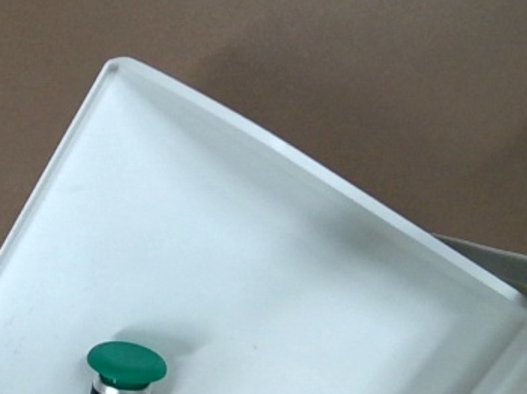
Judging by the image, how wide do you think the green-capped button is?
=> 0.036 metres.
From the camera, how far is the green-capped button?
=> 0.276 metres.
